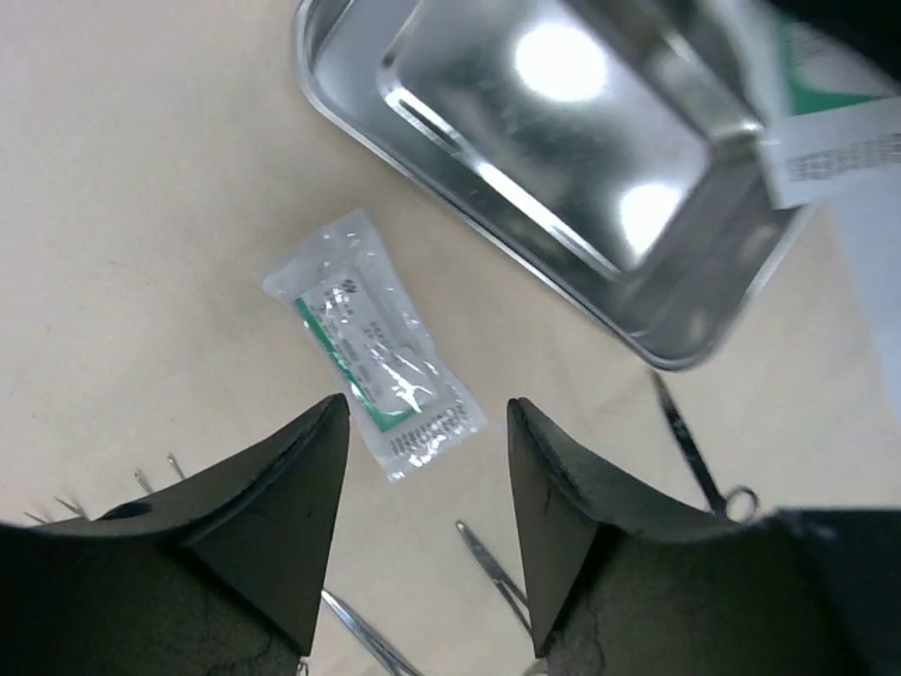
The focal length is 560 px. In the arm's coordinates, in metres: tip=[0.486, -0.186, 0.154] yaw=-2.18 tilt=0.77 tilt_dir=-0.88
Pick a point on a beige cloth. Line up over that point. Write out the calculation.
Beige cloth: at (171, 161)
Spot straight below the gripper: (374, 340)
Gap right in the picture ≈ -0.088 m
Gap up in the picture ≈ 0.081 m
Picture right, in the arm's axes = (cos(yaw), sin(yaw)) = (cos(-2.18), sin(-2.18)) = (-0.572, -0.820)
Picture up, in the arm's axes = (-sin(yaw), cos(yaw)) = (0.820, -0.572)
Move = gap right × picture right + gap up × picture up = -0.088 × (-0.572, -0.820) + 0.081 × (0.820, -0.572) = (0.117, 0.026) m
New position = tip + move = (0.486, -0.186) + (0.117, 0.026) = (0.603, -0.160) m
Distance to move = √(0.117² + 0.026²) = 0.120 m
Lined up already (within 0.02 m)? 0.120 ≥ 0.02, so no
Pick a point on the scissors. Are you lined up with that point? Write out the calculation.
Scissors: at (739, 493)
Spot straight below the gripper: (374, 340)
Gap right in the picture ≈ 0.233 m
Gap up in the picture ≈ -0.106 m
Picture right, in the arm's axes = (cos(yaw), sin(yaw)) = (cos(-2.18), sin(-2.18)) = (-0.572, -0.820)
Picture up, in the arm's axes = (-sin(yaw), cos(yaw)) = (0.820, -0.572)
Move = gap right × picture right + gap up × picture up = 0.233 × (-0.572, -0.820) + (-0.106) × (0.820, -0.572) = (-0.220, -0.130) m
New position = tip + move = (0.486, -0.186) + (-0.220, -0.130) = (0.266, -0.316) m
Distance to move = √((-0.220)² + (-0.130)²) = 0.256 m
Lined up (within 0.02 m)? 0.256 ≥ 0.02, so no
